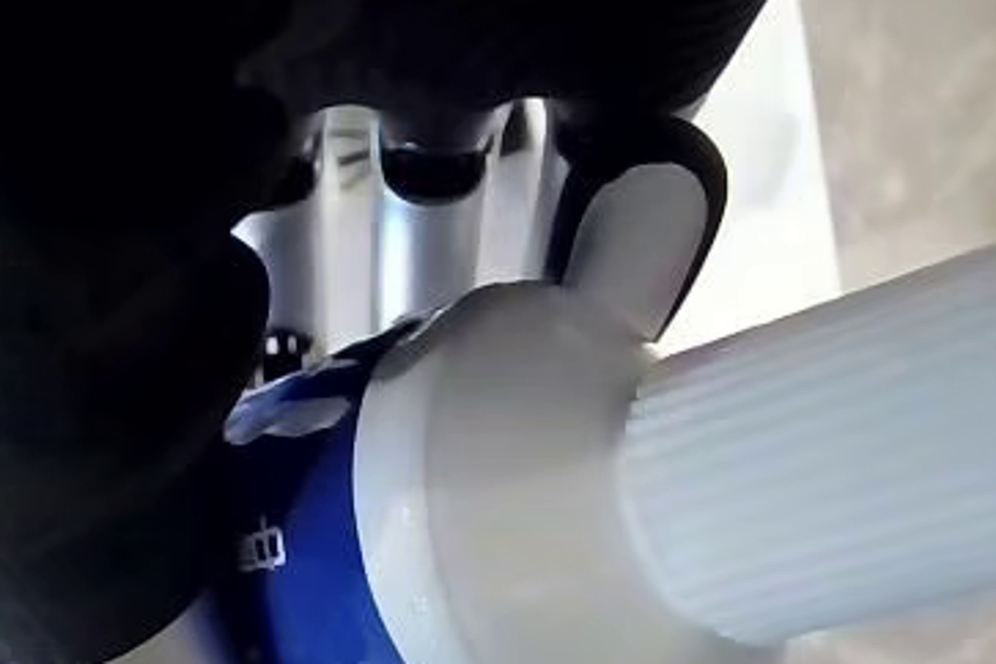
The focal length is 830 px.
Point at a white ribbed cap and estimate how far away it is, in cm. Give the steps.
Pixel: (909, 445)
Opposite edges: (833, 303), (908, 607)
Size in pixels = √((908 - 833)² + (607 - 303)²) = 313 px
Real size ≈ 2.5 cm
Distance from the camera = focal length · real size / size in pixels = 830 · 2.5 / 313 = 6.6 cm
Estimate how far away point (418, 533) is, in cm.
7.0
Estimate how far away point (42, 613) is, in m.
0.069
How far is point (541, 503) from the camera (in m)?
0.071
